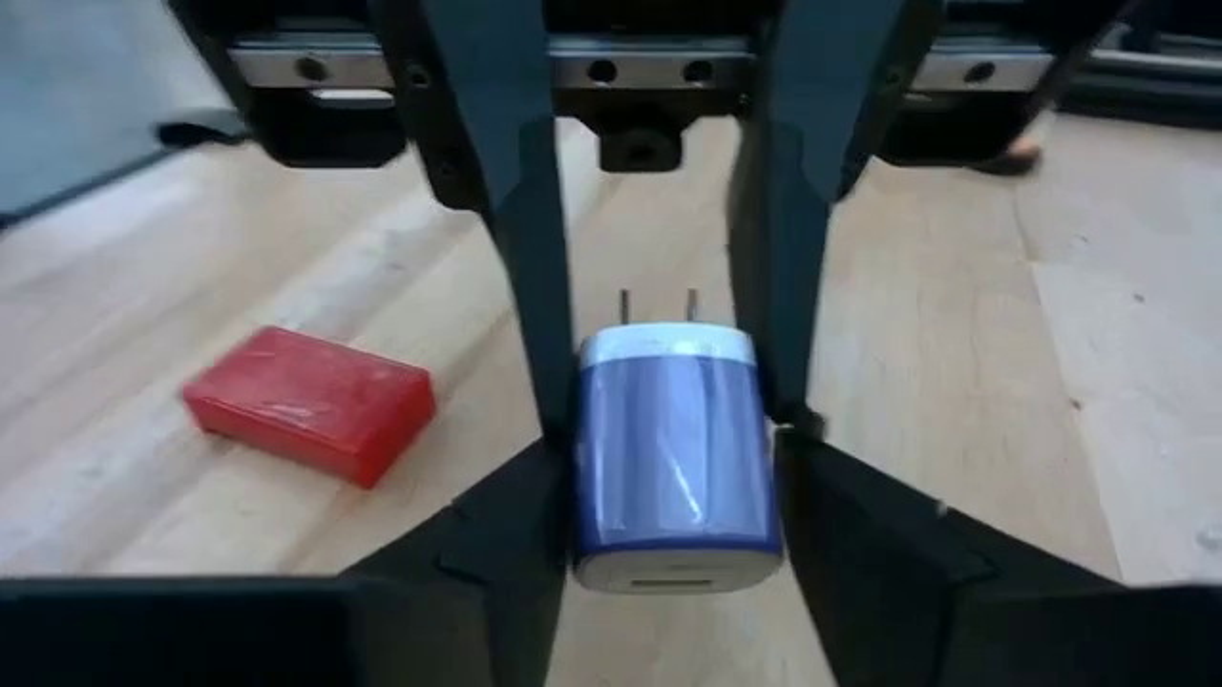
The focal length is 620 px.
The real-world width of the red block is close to 3.6 cm.
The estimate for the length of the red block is 6.3 cm.
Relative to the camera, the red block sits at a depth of 17.0 cm.
